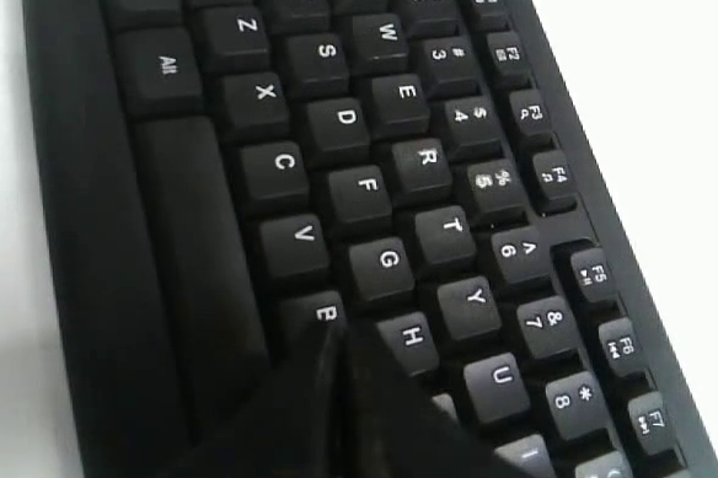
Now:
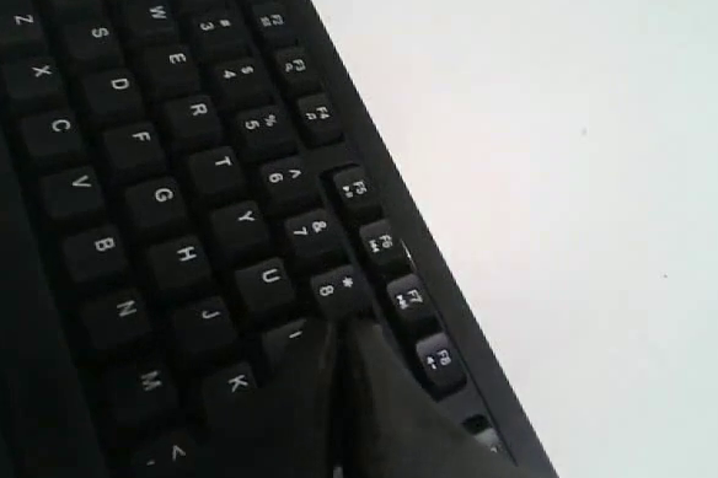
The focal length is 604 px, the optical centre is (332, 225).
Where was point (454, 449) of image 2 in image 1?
on the gripper
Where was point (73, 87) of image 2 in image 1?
[295, 115]
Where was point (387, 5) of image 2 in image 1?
[606, 40]
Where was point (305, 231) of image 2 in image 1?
[539, 323]
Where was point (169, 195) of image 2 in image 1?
[394, 261]
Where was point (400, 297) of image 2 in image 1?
[641, 420]
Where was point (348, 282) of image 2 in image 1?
[586, 393]
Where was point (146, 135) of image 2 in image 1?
[373, 184]
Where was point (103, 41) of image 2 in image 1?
[330, 61]
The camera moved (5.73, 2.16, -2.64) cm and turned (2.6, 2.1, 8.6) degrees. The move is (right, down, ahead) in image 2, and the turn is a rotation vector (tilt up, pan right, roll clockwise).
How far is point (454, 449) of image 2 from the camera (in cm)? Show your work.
Match in image 1: it moves with the camera, so can't triangulate
Estimated depth ≈ 7.1 cm
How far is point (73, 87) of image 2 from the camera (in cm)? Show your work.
Match in image 1: (295, 115)
Lens distortion: small
Without the rotation = (295, 115) rotated by (-2.6, -2.1, -8.6) degrees = (259, 151)
Disparity in x = 259 − 73 = 186 px
Pixels from centre = 259 − 332 = -73 px
Depth = (focal length × move right − pixels from centre × move ahead) ÷ disparity = (604 × 5.73 − (-73) × (-2.64)) ÷ 186 = (3460.92 − 192.72) ÷ 186 = 3268.2 ÷ 186 = 17.6 cm
